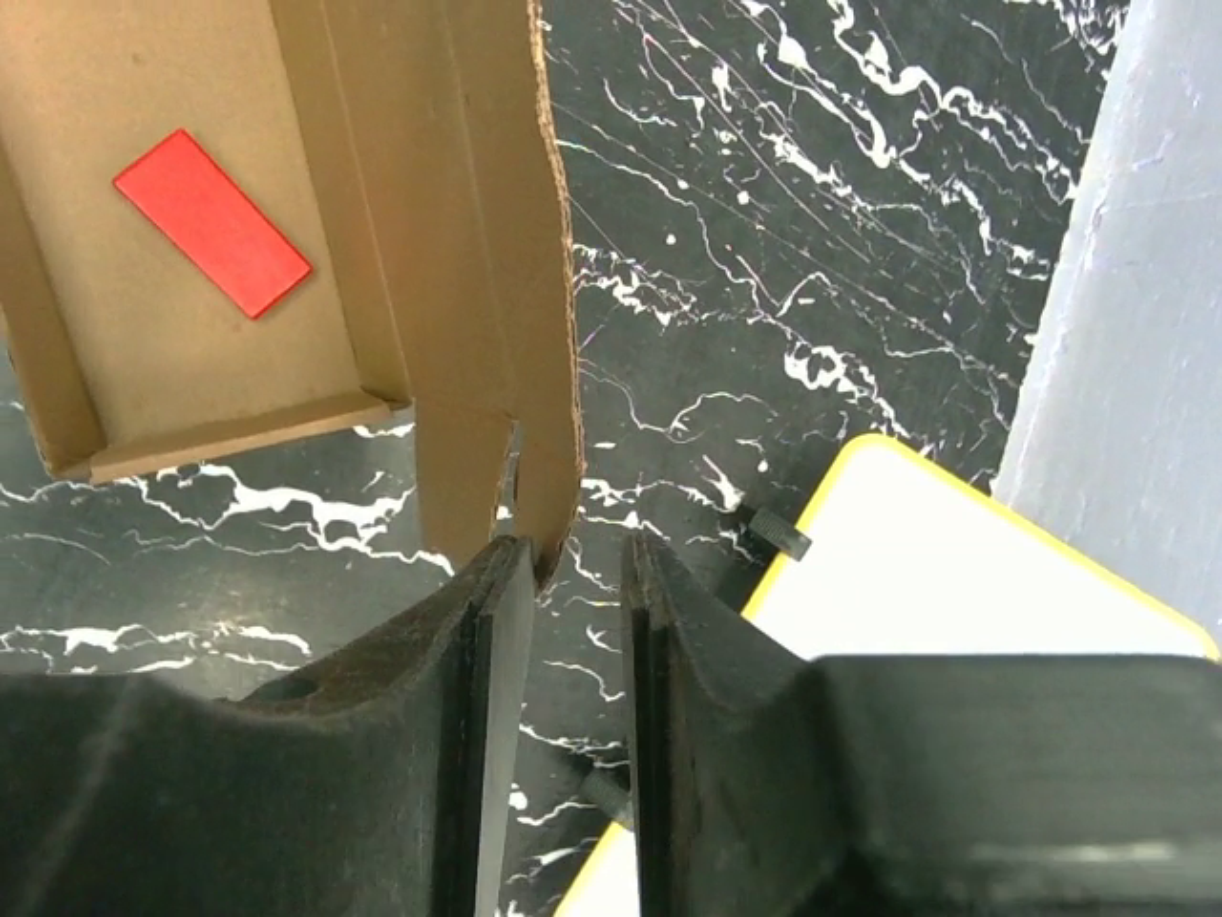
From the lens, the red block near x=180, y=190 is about 24 cm away.
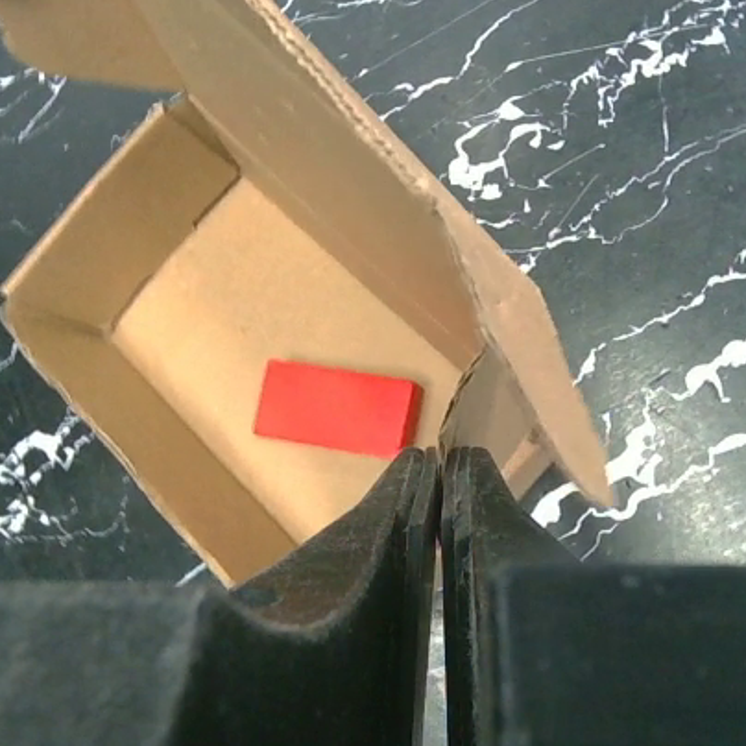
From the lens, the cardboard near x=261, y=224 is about 29 cm away.
